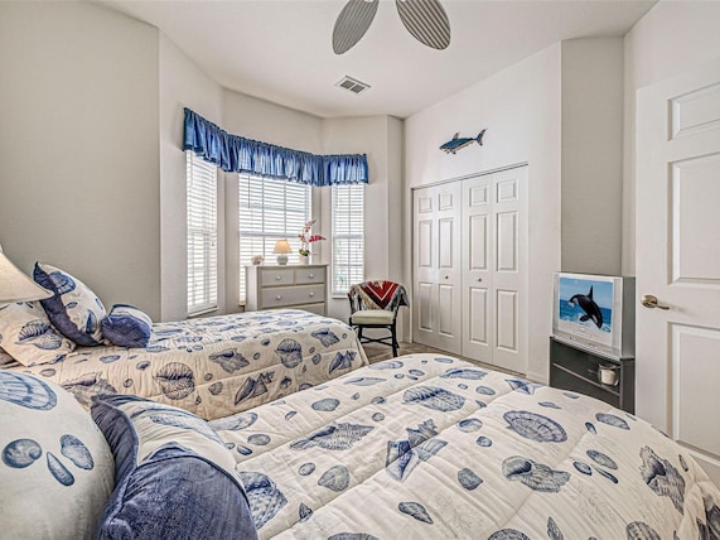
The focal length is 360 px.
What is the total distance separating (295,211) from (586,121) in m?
3.24

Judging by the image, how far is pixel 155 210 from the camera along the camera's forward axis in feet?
9.58

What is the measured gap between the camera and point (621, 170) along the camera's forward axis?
274 cm

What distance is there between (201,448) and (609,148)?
133 inches

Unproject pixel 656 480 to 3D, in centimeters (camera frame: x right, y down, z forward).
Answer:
(72, 51, 83)

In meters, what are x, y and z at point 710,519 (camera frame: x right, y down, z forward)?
(0.91, 0.64, 0.88)

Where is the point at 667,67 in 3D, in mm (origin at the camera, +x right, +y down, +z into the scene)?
(2055, -1350, 2280)

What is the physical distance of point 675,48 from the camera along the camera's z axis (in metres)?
2.22

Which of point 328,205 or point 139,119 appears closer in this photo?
point 139,119

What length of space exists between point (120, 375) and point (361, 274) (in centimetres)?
316

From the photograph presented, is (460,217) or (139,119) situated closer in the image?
(139,119)

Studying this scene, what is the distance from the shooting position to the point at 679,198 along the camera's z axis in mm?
1701

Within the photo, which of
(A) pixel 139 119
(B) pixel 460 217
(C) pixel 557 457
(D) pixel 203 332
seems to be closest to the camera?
(C) pixel 557 457

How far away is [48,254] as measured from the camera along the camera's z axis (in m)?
2.52

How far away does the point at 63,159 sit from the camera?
101 inches

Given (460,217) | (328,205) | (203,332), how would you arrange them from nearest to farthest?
(203,332) < (460,217) < (328,205)

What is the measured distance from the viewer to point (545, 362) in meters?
3.12

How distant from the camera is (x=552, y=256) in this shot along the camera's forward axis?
3006 millimetres

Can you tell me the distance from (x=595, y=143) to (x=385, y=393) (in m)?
2.78

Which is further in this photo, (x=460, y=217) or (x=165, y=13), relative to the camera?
(x=460, y=217)

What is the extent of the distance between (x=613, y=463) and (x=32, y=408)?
3.91ft

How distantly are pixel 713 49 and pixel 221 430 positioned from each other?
10.2ft

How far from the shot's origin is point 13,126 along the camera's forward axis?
2415 mm
